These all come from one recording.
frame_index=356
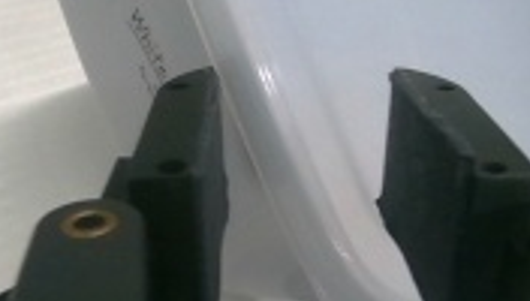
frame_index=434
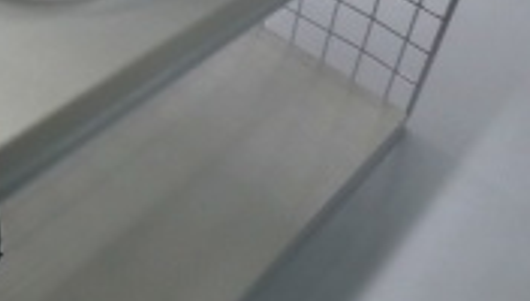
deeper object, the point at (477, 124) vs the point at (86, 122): The point at (477, 124).
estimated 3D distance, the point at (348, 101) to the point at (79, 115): 11.6 in.
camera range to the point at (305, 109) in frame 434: 16.1 in.
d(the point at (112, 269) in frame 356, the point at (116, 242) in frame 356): 0.2 in.
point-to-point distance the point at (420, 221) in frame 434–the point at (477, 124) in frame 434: 3.9 in.
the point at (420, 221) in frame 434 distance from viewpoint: 15.0 in.
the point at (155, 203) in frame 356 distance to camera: 3.1 in.
